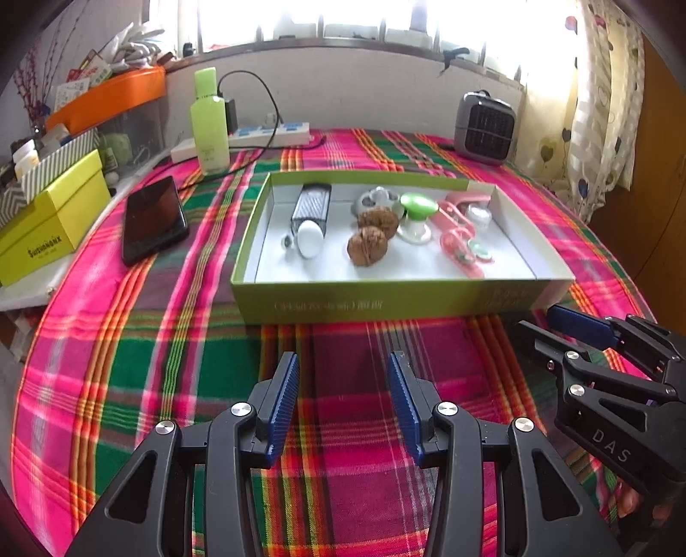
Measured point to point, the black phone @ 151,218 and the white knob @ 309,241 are 187 mm apart.
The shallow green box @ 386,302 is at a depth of 142 mm.
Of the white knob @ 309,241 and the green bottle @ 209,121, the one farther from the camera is the green bottle.
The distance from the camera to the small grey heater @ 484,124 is 348 mm.
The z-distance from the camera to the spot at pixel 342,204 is 245 mm.
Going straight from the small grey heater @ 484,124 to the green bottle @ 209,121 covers 438 mm.
